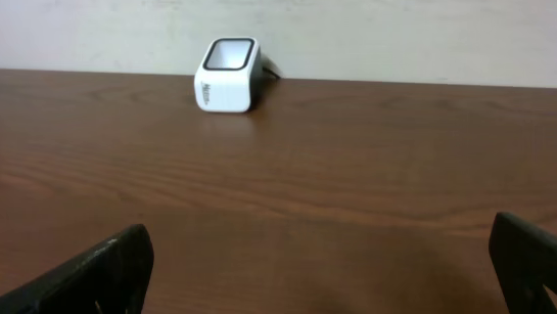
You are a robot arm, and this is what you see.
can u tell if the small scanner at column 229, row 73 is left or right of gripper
left

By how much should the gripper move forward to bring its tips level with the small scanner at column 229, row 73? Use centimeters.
40.4

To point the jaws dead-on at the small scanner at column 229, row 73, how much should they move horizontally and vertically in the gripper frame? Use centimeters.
12.7 left; 5.7 down

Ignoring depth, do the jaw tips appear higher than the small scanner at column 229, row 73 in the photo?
no

